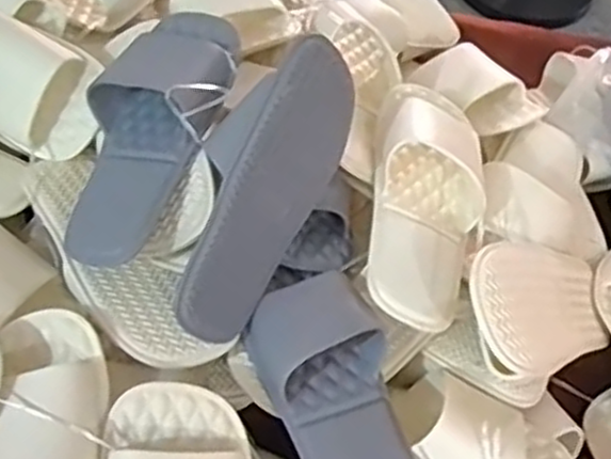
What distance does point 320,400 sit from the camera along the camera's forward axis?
1.983ft

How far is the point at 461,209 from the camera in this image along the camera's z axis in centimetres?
70.1

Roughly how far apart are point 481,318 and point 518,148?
11.55 inches

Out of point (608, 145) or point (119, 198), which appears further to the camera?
point (608, 145)

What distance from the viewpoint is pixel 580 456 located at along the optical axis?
2.322 ft

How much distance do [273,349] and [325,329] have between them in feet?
0.144

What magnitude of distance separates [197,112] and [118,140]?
7.9 centimetres

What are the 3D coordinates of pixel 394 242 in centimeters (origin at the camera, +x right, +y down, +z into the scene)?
(7.2, 1.1, 65.0)

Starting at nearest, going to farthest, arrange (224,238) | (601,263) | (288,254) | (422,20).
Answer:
(224,238) < (288,254) < (601,263) < (422,20)

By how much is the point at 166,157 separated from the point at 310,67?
0.428 ft

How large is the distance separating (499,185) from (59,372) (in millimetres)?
415

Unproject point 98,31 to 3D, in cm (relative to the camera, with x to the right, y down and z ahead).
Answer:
(-20.3, -19.4, 76.4)

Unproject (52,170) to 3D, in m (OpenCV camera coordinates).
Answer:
(-0.222, -0.052, 0.682)

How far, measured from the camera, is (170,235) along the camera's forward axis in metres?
0.603

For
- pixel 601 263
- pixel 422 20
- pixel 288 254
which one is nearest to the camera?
pixel 288 254

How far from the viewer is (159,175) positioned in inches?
23.73

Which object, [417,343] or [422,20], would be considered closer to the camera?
[417,343]

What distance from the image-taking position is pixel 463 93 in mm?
837

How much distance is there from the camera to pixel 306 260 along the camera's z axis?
2.164 feet

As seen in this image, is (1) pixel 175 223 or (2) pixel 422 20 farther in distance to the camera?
(2) pixel 422 20

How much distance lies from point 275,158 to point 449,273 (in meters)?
0.179

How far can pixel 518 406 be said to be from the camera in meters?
0.662

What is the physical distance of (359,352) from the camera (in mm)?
630
